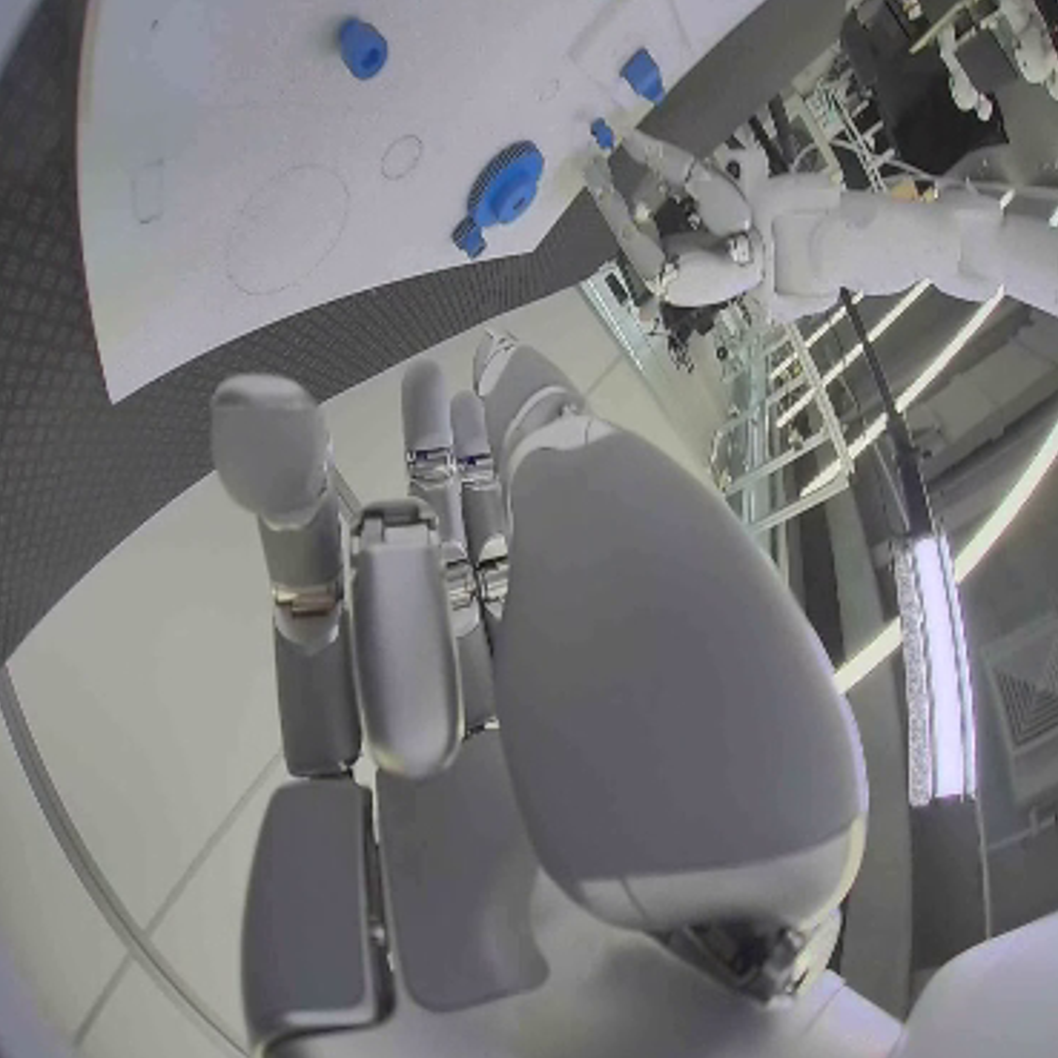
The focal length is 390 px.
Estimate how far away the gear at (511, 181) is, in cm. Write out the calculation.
Real size ≈ 5.3 cm
Edge pixels: (474, 219), (537, 156)
Size in the image = √((537 - 474)² + (219 - 156)²) = 89 px
Depth = focal length × real size / size in the image = 390 × 5.3 / 89 = 23.2 cm
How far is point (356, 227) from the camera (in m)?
0.171
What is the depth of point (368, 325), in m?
0.264
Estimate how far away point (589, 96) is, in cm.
20.7
